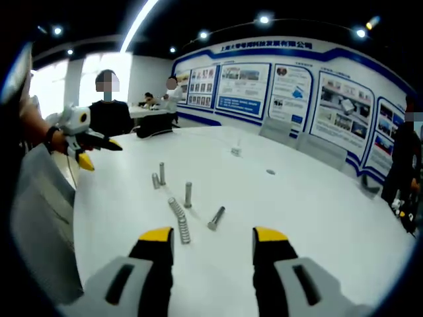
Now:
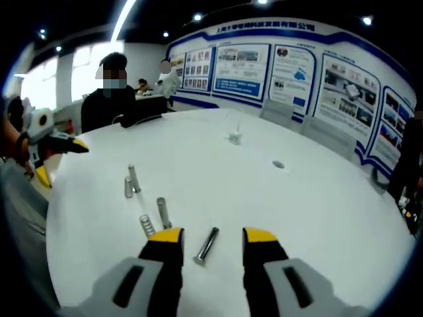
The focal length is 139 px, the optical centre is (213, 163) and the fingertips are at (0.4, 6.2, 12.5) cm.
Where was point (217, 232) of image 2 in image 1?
[223, 210]
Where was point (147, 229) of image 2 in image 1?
[173, 208]
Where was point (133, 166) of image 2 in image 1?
[163, 164]
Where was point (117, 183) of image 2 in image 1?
[143, 179]
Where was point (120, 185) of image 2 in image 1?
[147, 180]
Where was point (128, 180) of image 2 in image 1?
[154, 176]
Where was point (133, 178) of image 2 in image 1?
[161, 173]
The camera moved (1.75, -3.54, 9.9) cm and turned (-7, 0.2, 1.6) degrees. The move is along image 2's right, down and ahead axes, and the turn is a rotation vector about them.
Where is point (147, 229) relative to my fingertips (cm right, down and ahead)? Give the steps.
In image 1: (173, 208)
Lens distortion: too large to triangulate
Estimated depth ≈ 17.1 cm
Right of the camera ≈ -9.7 cm
Down from the camera ≈ 9.7 cm
Offset = (right, down, depth) − fingertips = (-9.7, 9.7, 17.1) − (0.4, 6.2, 12.5) = (-10.1, 3.5, 4.6) cm
Between the fingers? no
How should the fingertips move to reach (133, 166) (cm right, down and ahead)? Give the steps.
In image 1: (163, 164)
Lens distortion: too large to triangulate
Estimated depth ≈ 20.6 cm
Right of the camera ≈ -13.5 cm
Down from the camera ≈ 0.6 cm
Offset = (right, down, depth) − fingertips = (-13.5, 0.6, 20.6) − (0.4, 6.2, 12.5) = (-13.9, -5.6, 8.1) cm
Between the fingers? no
